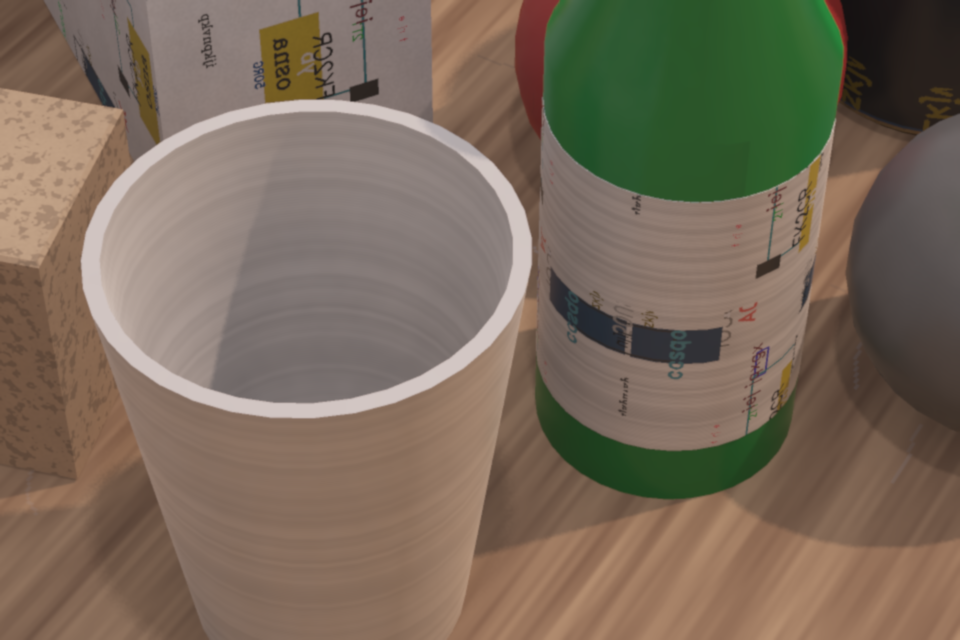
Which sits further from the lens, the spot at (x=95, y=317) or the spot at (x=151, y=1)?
the spot at (x=151, y=1)
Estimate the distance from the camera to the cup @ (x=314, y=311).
45.2 cm
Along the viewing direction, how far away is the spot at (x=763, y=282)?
44.2 cm
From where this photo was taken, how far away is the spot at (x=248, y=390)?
45.9 cm
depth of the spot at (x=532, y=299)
51.9 cm
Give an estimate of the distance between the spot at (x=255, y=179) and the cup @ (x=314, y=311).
3.3 cm
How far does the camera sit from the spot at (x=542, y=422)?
49.1 cm
